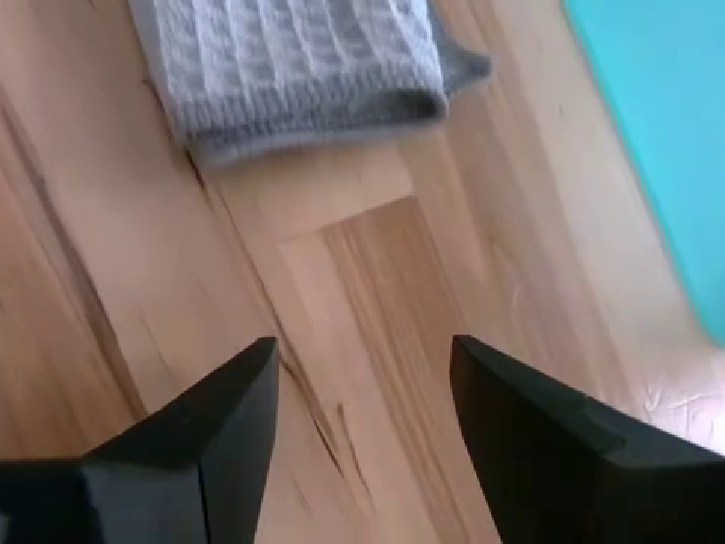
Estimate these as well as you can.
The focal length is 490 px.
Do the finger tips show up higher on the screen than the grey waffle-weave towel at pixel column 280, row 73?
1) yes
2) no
2
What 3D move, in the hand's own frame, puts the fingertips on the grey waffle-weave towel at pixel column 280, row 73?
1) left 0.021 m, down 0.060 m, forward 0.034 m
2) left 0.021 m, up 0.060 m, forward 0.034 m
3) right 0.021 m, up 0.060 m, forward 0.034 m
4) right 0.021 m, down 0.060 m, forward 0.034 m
2
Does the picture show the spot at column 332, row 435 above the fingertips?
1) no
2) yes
1
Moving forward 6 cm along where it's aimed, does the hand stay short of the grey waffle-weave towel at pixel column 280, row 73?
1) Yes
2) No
2
